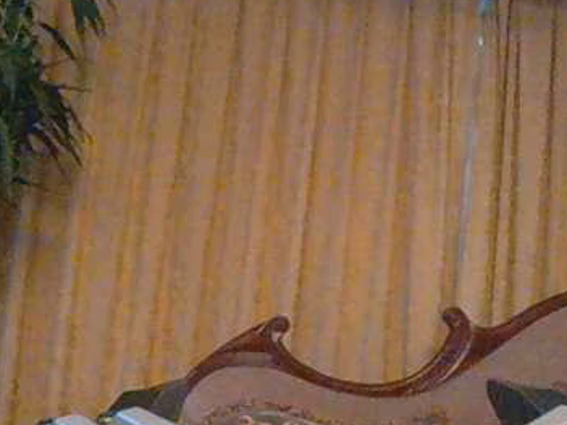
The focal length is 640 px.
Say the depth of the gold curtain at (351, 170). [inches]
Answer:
100.1 in
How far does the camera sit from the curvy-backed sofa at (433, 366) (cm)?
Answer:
196.8 cm
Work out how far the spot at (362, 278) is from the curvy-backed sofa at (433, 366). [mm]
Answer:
604 mm
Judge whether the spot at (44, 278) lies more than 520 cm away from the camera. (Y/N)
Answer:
N
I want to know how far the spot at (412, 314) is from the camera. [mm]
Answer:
2467 mm
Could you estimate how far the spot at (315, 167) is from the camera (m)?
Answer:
2.541 m
